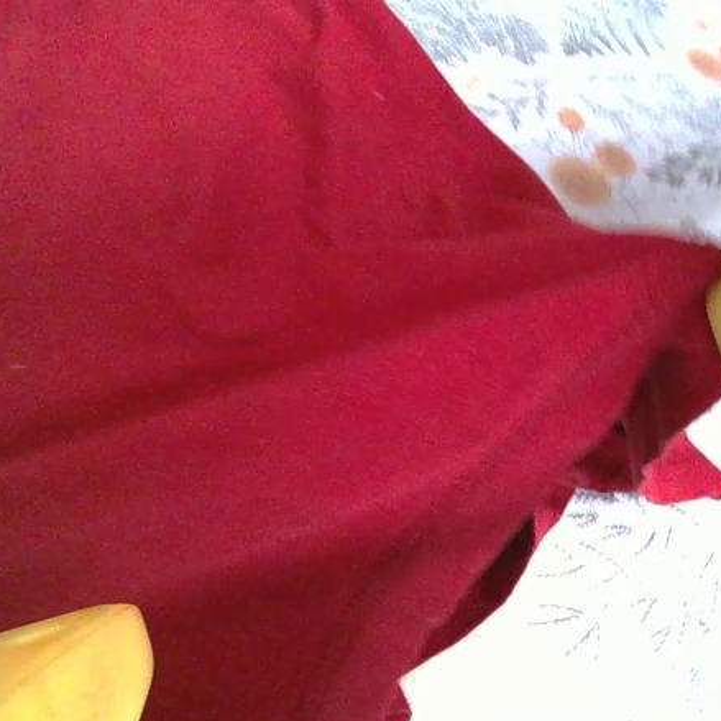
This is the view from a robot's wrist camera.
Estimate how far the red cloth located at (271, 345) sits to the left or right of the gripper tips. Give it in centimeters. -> 7.0cm left
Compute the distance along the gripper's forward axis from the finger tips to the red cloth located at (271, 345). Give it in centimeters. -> 16.2cm
